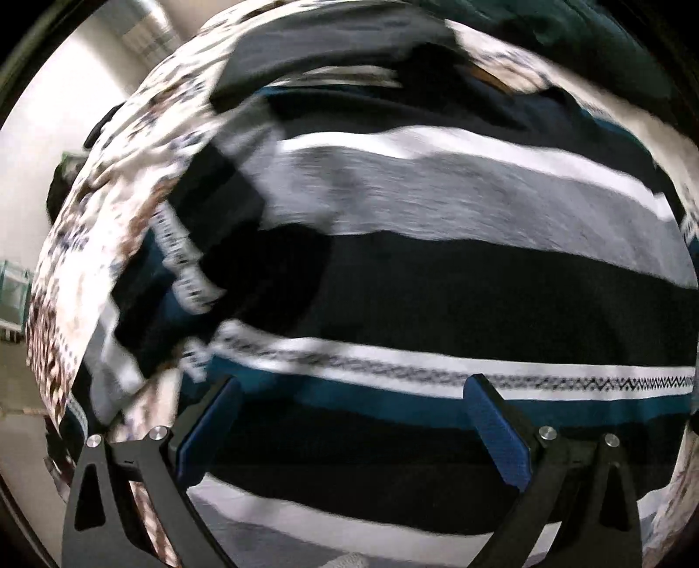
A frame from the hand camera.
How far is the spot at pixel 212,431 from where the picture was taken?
The spot at pixel 212,431 sits about 7.9 cm away.

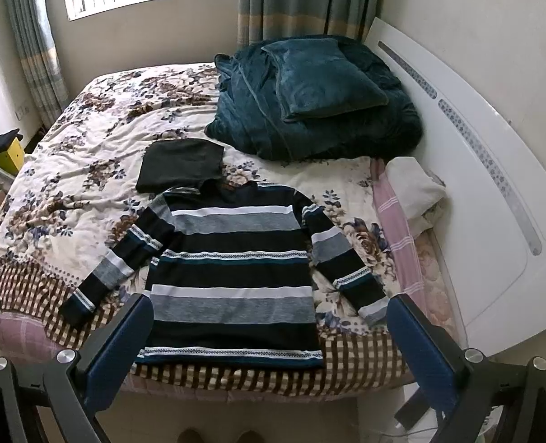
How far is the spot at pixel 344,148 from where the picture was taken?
The spot at pixel 344,148 sits about 104.4 cm away.

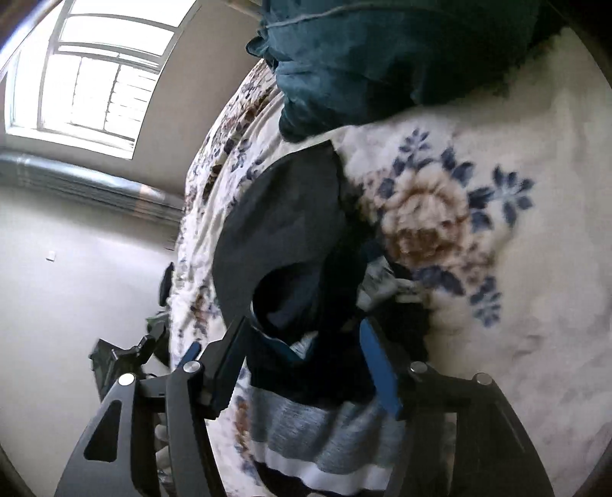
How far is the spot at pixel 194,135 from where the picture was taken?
The spot at pixel 194,135 sits about 134.9 cm away.

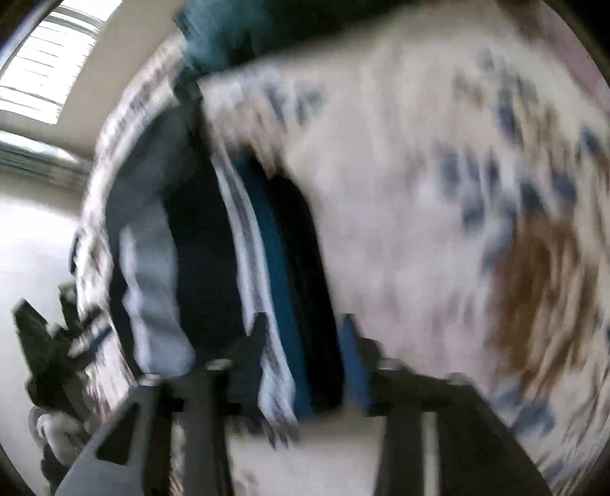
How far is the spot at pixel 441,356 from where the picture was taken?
The spot at pixel 441,356 sits about 15.6 cm away.

